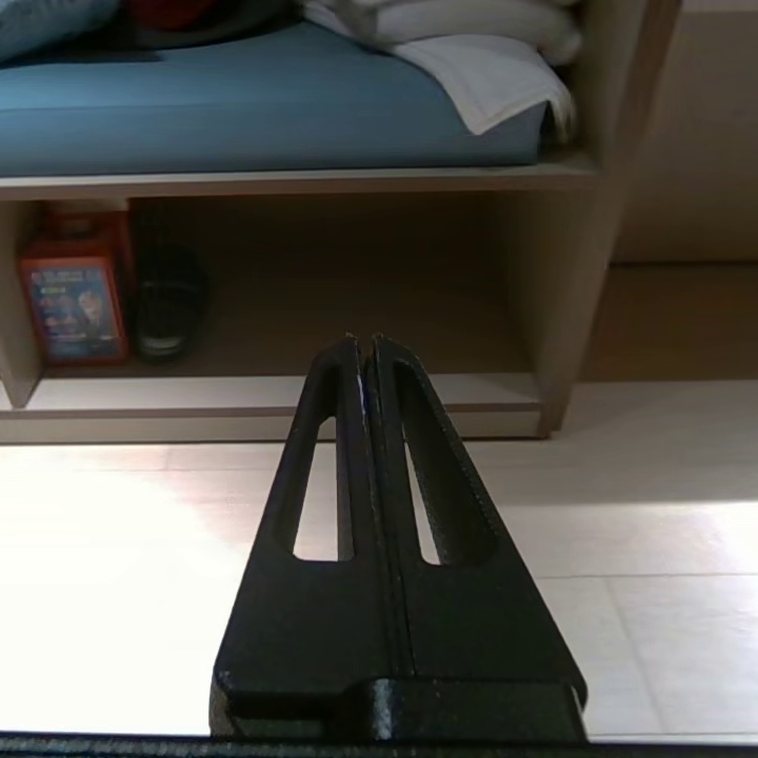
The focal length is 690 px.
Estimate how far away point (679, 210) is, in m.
1.367
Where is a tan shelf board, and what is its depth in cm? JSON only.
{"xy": [565, 172], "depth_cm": 81.3}
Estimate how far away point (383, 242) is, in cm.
138.9
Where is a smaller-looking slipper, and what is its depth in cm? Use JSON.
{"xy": [172, 277], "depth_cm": 116.9}
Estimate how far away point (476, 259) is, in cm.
133.4
